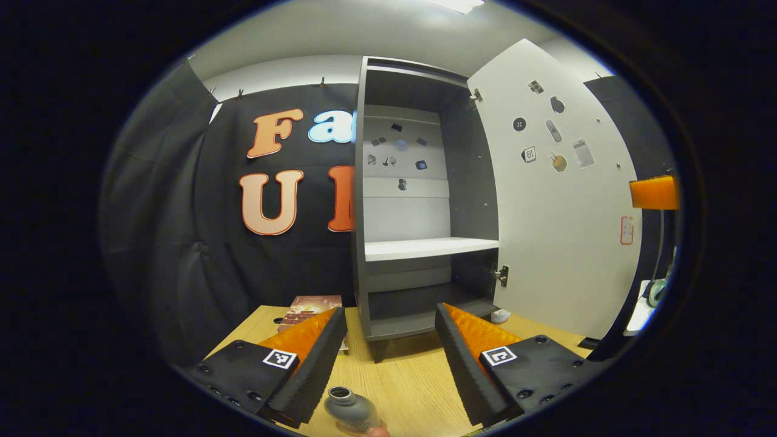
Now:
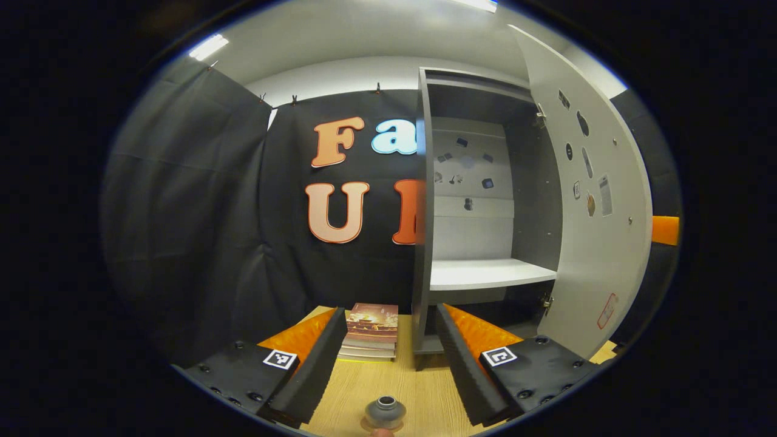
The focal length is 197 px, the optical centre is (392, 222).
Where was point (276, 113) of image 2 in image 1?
[220, 107]
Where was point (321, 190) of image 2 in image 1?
[255, 180]
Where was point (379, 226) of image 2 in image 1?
[313, 214]
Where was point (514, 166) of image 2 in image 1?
[447, 149]
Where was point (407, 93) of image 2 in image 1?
[348, 86]
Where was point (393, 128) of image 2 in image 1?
[331, 119]
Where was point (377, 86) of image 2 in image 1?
[322, 80]
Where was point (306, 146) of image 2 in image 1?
[243, 138]
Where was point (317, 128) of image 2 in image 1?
[256, 120]
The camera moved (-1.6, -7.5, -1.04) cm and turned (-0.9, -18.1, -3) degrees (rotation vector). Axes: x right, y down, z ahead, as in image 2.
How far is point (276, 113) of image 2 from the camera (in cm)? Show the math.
Same point in image 1: (220, 107)
Lens distortion: too large to triangulate
Depth: about 82.9 cm
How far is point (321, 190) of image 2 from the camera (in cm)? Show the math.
Same point in image 1: (255, 180)
Lens distortion: too large to triangulate
Depth: about 82.5 cm
